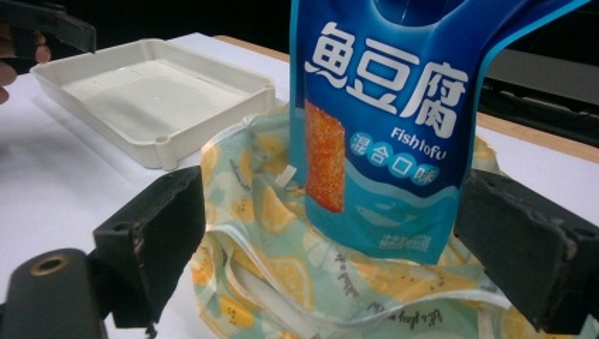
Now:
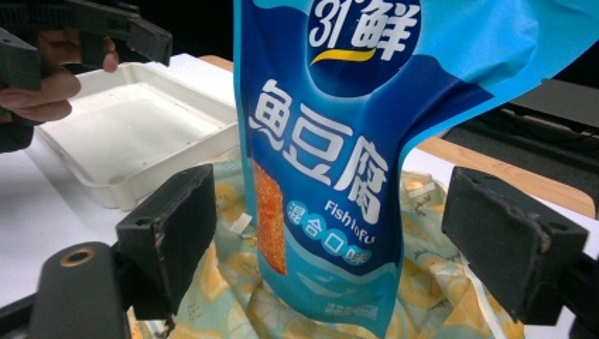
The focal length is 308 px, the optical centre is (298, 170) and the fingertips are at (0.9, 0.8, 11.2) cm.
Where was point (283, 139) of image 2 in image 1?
[346, 76]
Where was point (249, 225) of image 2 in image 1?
[292, 179]
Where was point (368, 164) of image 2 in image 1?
[441, 83]
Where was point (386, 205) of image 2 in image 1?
[461, 118]
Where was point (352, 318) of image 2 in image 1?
[403, 252]
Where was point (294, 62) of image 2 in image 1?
[356, 1]
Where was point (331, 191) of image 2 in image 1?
[397, 119]
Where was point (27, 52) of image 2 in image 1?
out of view
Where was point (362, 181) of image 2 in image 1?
[433, 101]
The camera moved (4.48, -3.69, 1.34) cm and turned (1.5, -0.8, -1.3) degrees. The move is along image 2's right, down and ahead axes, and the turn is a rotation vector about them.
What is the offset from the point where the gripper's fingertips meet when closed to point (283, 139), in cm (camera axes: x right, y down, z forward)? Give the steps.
Same point in image 1: (346, 76)
Lens distortion: small
Without the rotation = (346, 76) rotated by (-1.5, 0.8, 1.3) degrees = (352, 86)
Parallax in x = 352 − 283 = 69 px
Pixels from centre = 352 − 298 = 54 px
Depth = (focal length × move right − pixels from centre × move ahead) / parallax = (308 × 4.48 − 54 × 1.34) / 69 = (1379.84 − 72.36) / 69 = 1307.48 / 69 = 18.9 cm
Right of the camera = (x − centre x) × depth / focal length = (283 − 298) × 18.9 / 308 = -0.9 cm
Down from the camera = (y − centre y) × depth / focal length = (139 − 170) × 18.9 / 308 = -1.9 cm
From the fingertips = (right, down, depth) − fingertips = (-0.9, -1.9, 18.9) − (0.9, 0.8, 11.2) = (-1.8, -2.7, 7.7) cm
If I closed now, would that point be between the fingertips? no
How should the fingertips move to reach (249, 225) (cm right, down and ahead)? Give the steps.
Same point in image 1: (292, 179)
Lens distortion: small
Without the rotation = (292, 179) rotated by (-1.5, 0.8, 1.3) degrees = (296, 187)
Parallax in x = 296 − 249 = 47 px
Pixels from centre = 296 − 298 = -2 px
Depth = (focal length × move right − pixels from centre × move ahead) / parallax = (308 × 4.48 − (-2) × 1.34) / 47 = (1379.84 − (-2.68)) / 47 = 1382.52 / 47 = 29.4 cm
Right of the camera = (x − centre x) × depth / focal length = (249 − 298) × 29.4 / 308 = -4.7 cm
Down from the camera = (y − centre y) × depth / focal length = (225 − 170) × 29.4 / 308 = 5.2 cm
From the fingertips = (right, down, depth) − fingertips = (-4.7, 5.2, 29.4) − (0.9, 0.8, 11.2) = (-5.6, 4.4, 18.2) cm
If I closed now, would that point be between the fingertips? no
